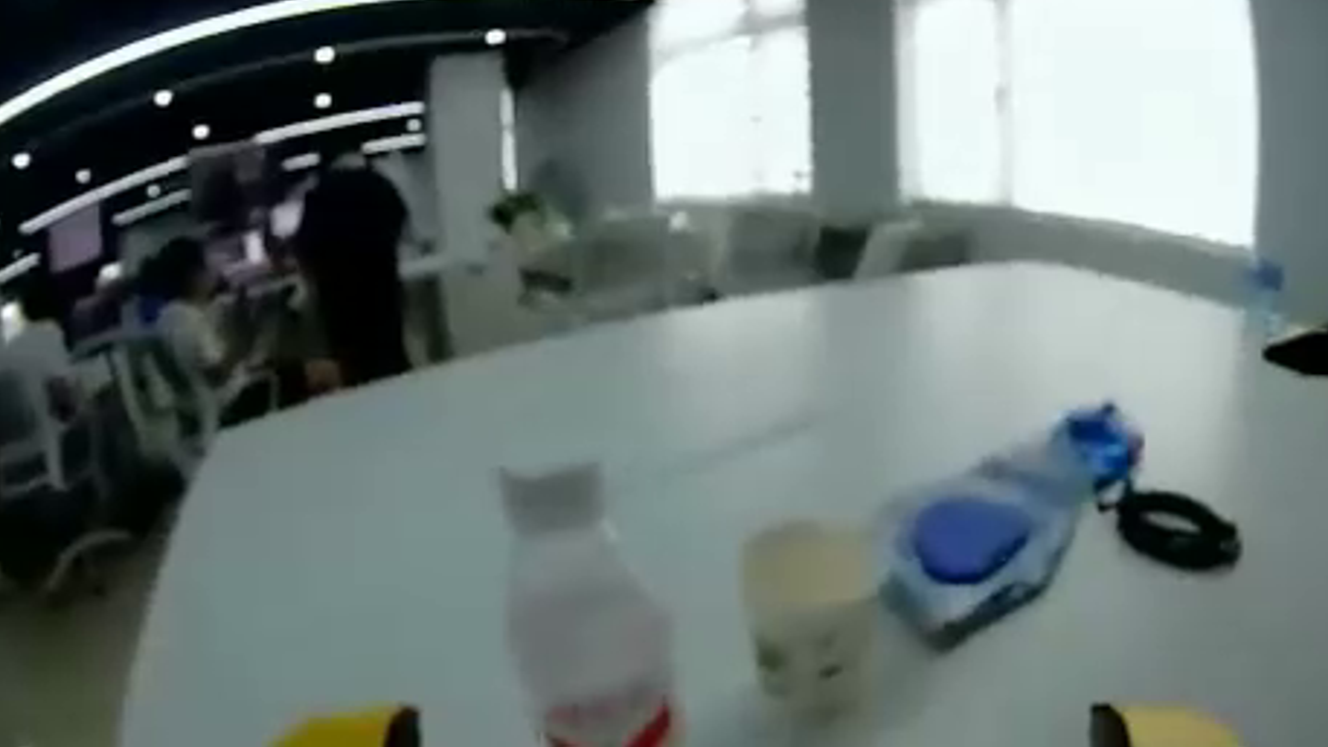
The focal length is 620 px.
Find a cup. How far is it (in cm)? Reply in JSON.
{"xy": [806, 571], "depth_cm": 27.9}
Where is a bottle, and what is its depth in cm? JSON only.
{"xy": [588, 635], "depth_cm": 17.2}
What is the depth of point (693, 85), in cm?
382.3
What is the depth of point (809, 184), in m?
3.305
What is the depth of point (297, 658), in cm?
31.2
